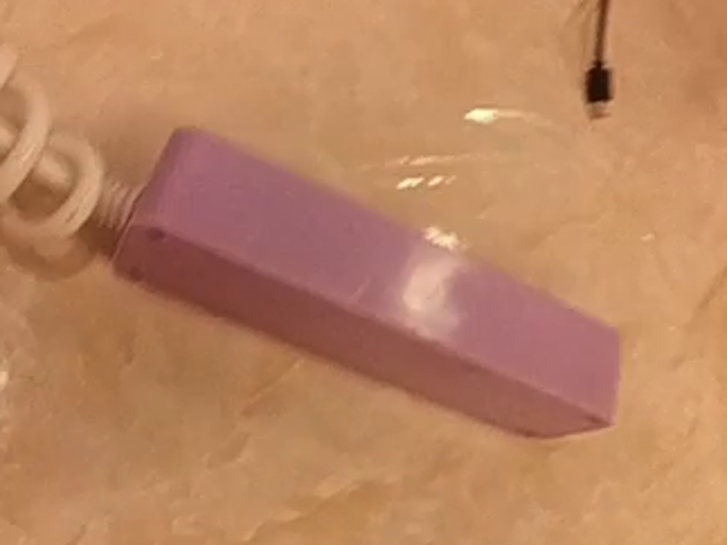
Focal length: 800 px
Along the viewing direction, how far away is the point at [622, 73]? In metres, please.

0.356

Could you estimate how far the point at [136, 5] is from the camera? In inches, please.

10.3

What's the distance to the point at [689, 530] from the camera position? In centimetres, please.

30.1

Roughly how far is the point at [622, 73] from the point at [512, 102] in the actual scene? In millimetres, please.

74

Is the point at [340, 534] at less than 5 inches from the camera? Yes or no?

No

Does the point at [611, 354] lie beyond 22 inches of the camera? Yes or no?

No

